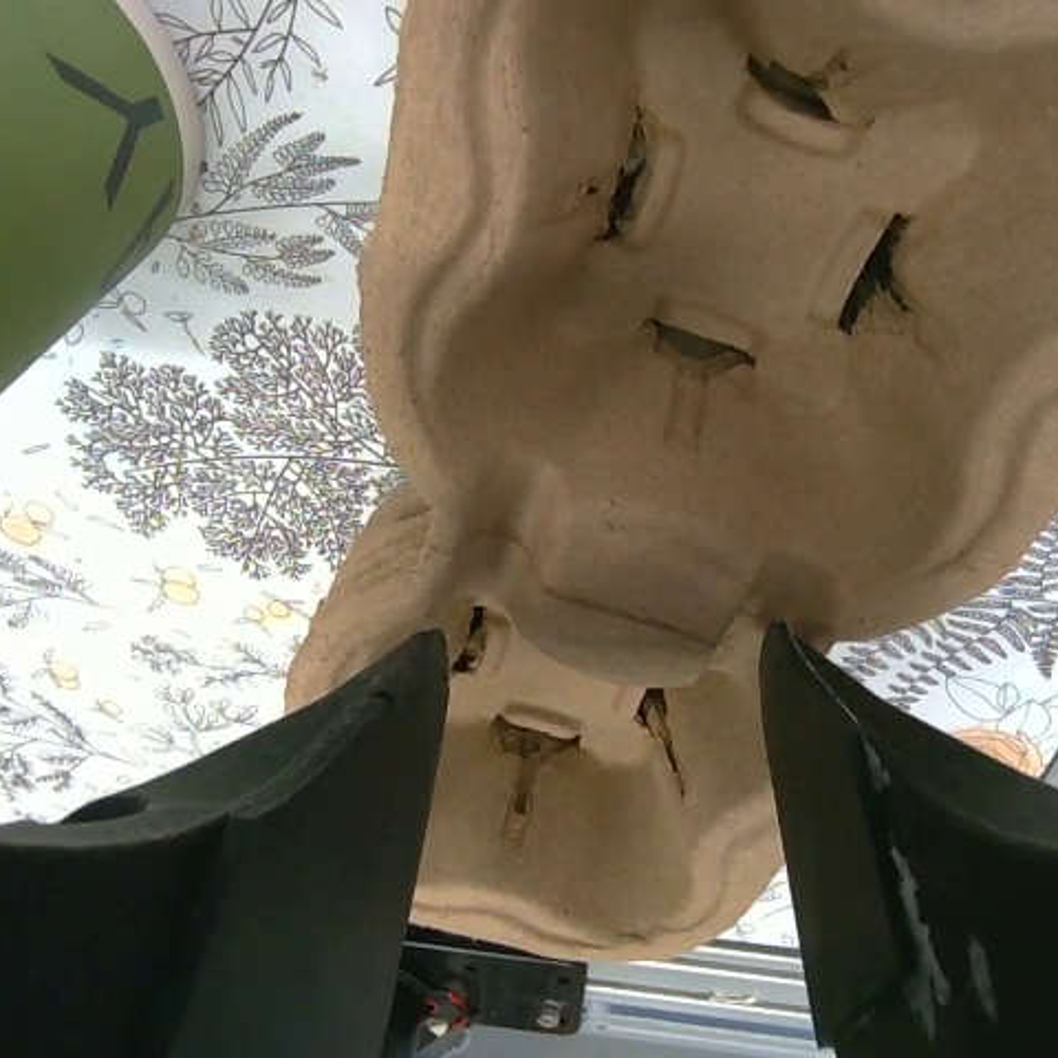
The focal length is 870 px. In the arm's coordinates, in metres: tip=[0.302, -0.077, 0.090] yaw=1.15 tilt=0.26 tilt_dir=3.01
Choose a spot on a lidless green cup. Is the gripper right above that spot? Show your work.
Lidless green cup: pixel (49, 109)
Spot straight below the gripper: (603, 649)
Error right in the image ≈ -0.085 m
Error up in the image ≈ 0.080 m
Image right, in the arm's axes = (cos(yaw), sin(yaw)) = (cos(1.15), sin(1.15)) = (0.408, 0.913)
Image up, in the arm's axes = (-sin(yaw), cos(yaw)) = (-0.913, 0.408)
Move = error right * image right + error up * image up = -0.085 * (0.408, 0.913) + 0.080 * (-0.913, 0.408) = (-0.108, -0.045) m
Target = tip + move = (0.302, -0.077) + (-0.108, -0.045) = (0.194, -0.122) m
Distance to move = sqrt((-0.108)^2 + (-0.045)^2) = 0.117 m
Lined up (within 0.02 m)? 0.117 >= 0.02, so no
